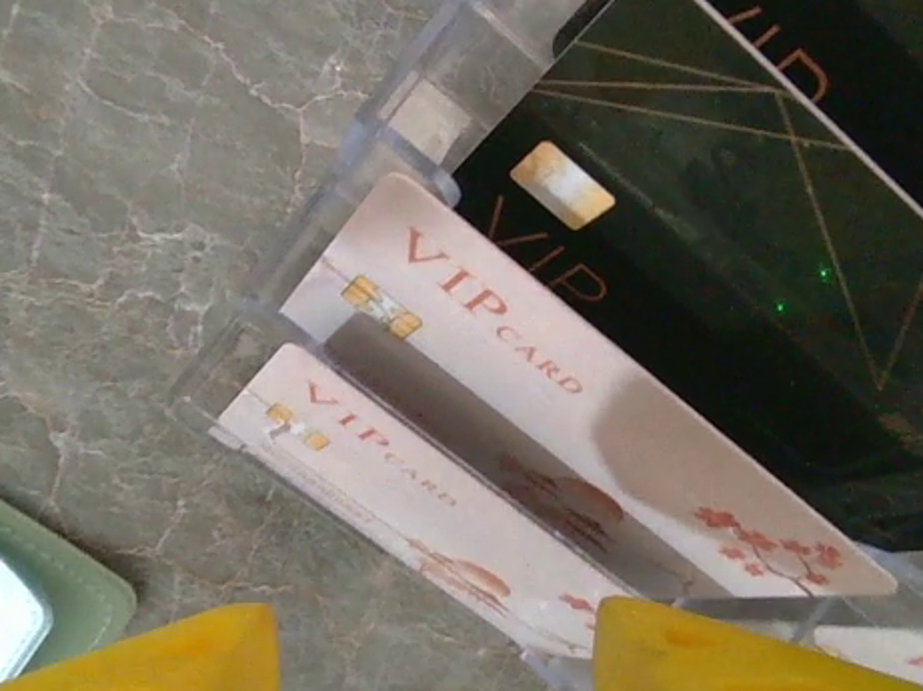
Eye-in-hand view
horizontal and vertical TCP correction for the pinkish VIP credit card at (709, 525) (centimeters; positive means right and down): [3.9, -0.1]
forward end effector travel left to the pinkish VIP credit card at (709, 525) (centimeters): 1.9
